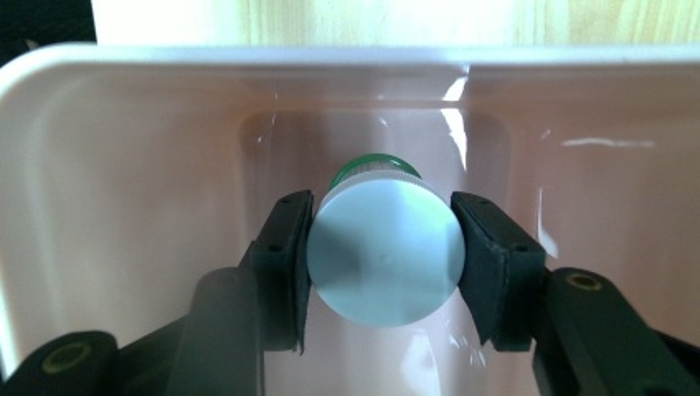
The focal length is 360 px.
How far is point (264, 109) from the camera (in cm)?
18.3
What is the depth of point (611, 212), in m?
0.182
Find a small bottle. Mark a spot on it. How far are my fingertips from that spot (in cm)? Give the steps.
Where the fingertips would meet: at (377, 225), depth ≈ 11.2 cm
Small bottle: at (385, 253), depth ≈ 8.8 cm
Forward = object depth − fingertip depth = 8.8 − 11.2 = -2.4 cm
Right of the fingertips ≈ 0.0 cm
Down from the fingertips ≈ 0.5 cm
Distance = √(forward² + right² + down²) = √((-2.4)² + 0.0² + 0.5²) = 2.5 cm
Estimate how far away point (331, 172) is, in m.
0.188
